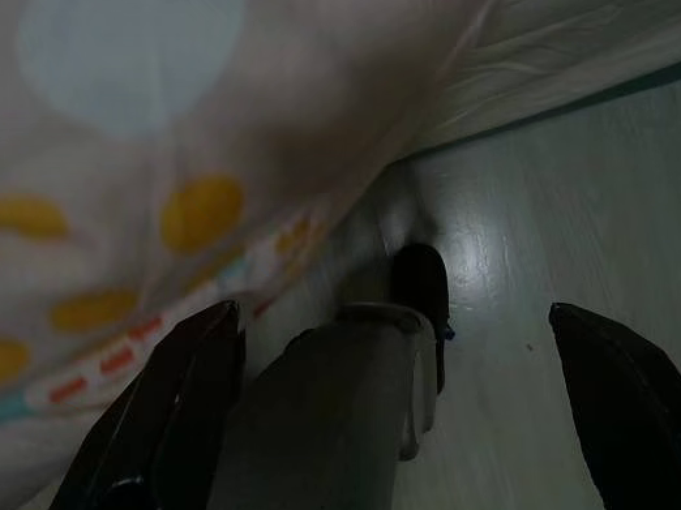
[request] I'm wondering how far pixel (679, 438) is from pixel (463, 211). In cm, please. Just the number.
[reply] 57.6
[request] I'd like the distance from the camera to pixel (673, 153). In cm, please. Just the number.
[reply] 59.6
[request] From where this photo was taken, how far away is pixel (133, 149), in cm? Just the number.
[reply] 11.0
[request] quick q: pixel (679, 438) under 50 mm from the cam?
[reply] Nope
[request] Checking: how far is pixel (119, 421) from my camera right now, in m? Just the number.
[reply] 0.076
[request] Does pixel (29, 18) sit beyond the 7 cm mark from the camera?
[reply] Yep
